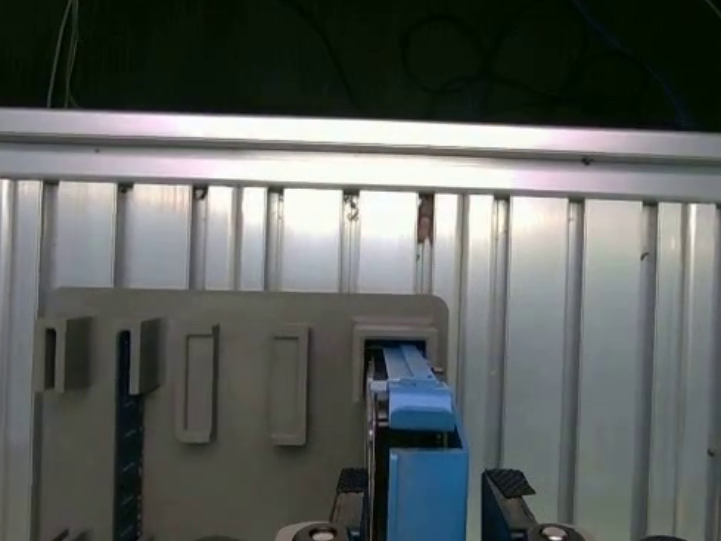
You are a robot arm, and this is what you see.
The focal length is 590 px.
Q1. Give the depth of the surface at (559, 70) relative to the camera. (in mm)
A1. 1130 millimetres

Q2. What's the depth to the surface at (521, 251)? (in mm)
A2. 308 millimetres

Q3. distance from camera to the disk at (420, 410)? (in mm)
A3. 147 millimetres

